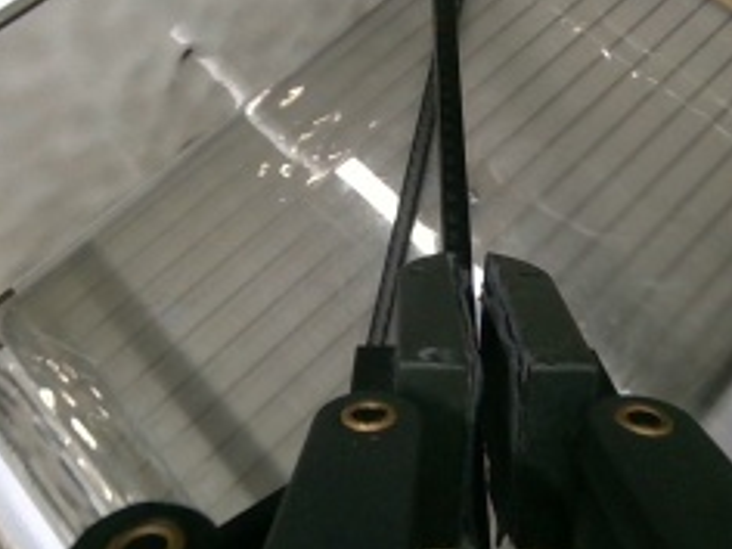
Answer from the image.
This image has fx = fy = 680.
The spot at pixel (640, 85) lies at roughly 21 cm from the camera.
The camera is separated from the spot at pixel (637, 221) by 19 cm.
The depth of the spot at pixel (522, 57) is 22 cm.
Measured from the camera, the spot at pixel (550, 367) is 7 cm away.
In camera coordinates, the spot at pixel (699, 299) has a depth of 18 cm.
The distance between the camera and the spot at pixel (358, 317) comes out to 19 cm.
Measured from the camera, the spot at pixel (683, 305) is 18 cm away.
